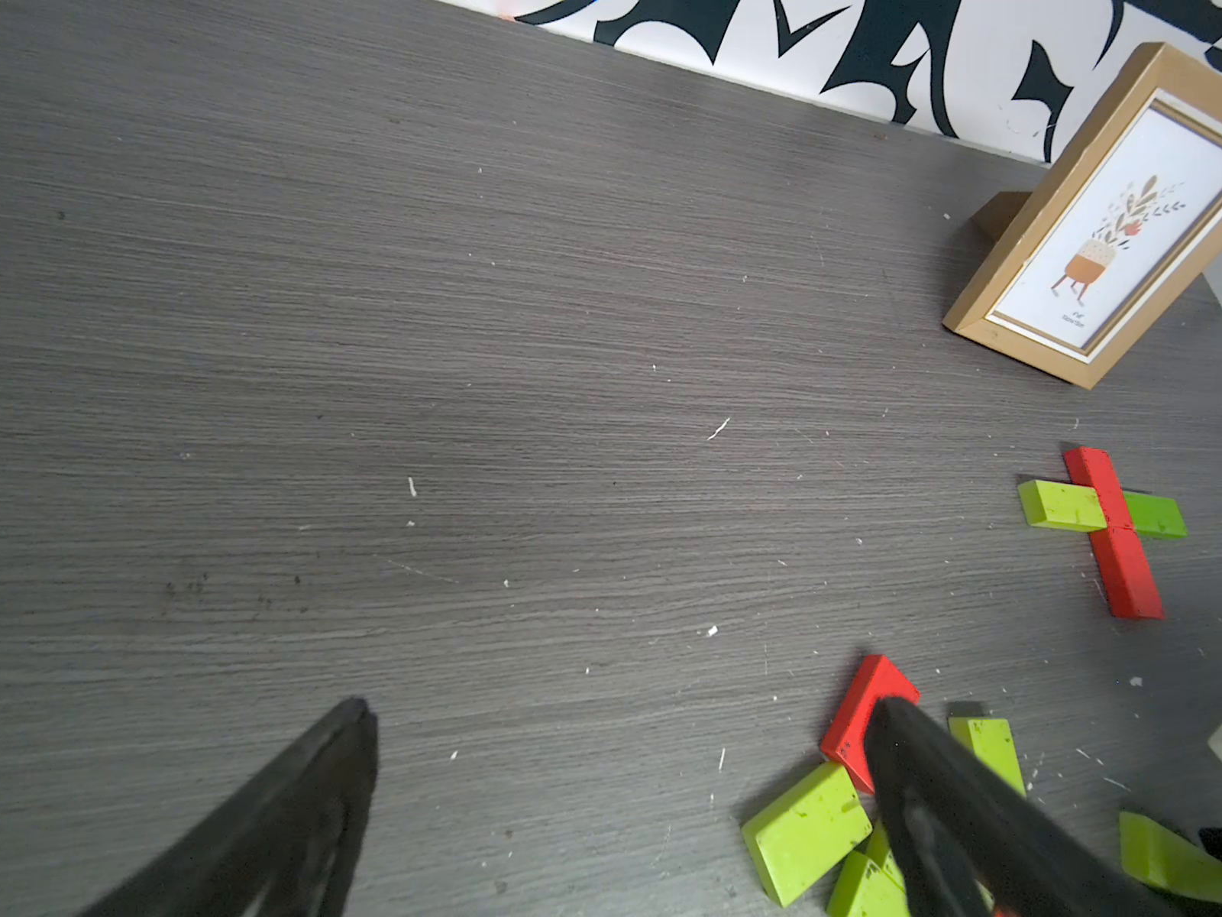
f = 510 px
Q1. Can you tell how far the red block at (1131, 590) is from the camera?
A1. 0.361 meters

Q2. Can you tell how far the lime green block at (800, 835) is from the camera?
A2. 0.242 meters

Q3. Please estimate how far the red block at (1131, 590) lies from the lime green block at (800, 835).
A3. 0.311 meters

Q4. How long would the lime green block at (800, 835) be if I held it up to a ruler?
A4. 0.061 meters

